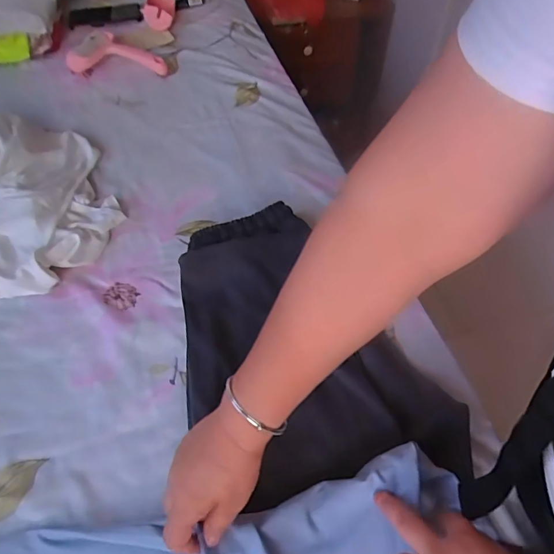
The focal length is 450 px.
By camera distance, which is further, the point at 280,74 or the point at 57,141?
the point at 280,74

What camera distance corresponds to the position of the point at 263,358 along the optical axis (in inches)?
12.78

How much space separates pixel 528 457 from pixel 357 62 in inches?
57.75

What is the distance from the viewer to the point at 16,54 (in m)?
0.875

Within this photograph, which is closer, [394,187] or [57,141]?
[394,187]

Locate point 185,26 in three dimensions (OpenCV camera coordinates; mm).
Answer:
(-197, -542, 974)

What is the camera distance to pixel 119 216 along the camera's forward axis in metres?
0.641

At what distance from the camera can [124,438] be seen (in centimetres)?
47.2

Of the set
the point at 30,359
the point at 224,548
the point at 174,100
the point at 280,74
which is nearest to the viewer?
the point at 224,548

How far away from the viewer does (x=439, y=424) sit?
473 millimetres

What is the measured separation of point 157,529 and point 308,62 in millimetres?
1354

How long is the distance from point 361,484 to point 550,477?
0.167 meters

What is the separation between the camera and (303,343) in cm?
30.7

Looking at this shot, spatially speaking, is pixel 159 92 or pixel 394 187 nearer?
pixel 394 187

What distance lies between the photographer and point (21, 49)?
2.867 feet

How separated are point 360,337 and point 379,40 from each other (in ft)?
4.916

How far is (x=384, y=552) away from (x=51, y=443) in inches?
13.64

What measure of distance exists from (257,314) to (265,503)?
21.5 centimetres

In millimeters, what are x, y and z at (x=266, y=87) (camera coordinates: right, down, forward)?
(-20, -368, 874)

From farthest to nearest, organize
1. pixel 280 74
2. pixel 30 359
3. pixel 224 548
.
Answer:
pixel 280 74, pixel 30 359, pixel 224 548

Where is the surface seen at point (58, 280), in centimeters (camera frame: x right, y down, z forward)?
(-28.1, 0.4, 57.8)

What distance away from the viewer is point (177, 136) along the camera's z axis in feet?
2.547

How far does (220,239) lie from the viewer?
0.595 m
